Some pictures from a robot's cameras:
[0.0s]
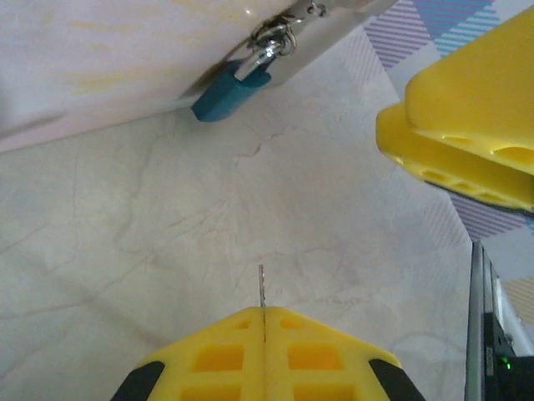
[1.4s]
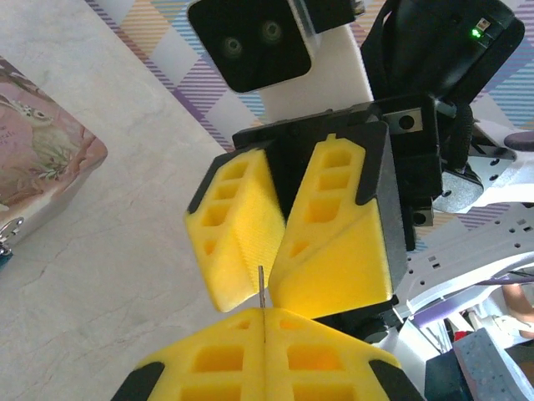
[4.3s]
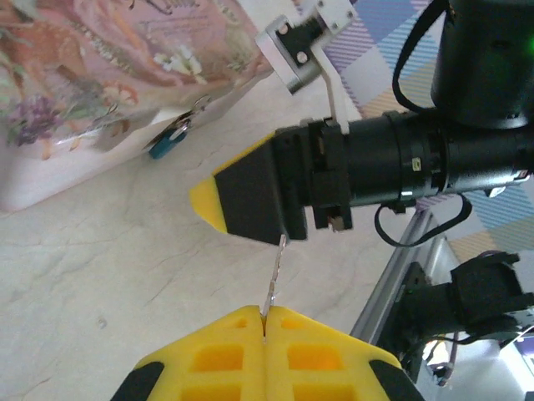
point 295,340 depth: 7 cm
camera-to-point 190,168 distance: 30 cm
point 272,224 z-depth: 18 cm
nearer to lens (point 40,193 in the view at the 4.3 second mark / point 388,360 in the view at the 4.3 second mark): Point 388,360 in the view at the 4.3 second mark
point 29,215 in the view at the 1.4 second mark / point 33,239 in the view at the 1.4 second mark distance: 9 cm
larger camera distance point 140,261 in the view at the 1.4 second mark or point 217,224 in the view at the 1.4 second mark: Point 140,261 in the view at the 1.4 second mark
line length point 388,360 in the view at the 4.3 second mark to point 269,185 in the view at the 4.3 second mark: 12 cm
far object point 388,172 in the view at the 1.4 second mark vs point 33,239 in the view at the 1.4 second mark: Point 33,239 in the view at the 1.4 second mark
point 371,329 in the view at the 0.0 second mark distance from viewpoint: 19 cm
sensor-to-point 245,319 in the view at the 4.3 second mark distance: 8 cm
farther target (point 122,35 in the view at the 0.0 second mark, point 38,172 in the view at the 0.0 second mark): Point 38,172 in the view at the 0.0 second mark
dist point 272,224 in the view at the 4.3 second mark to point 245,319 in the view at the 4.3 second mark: 10 cm
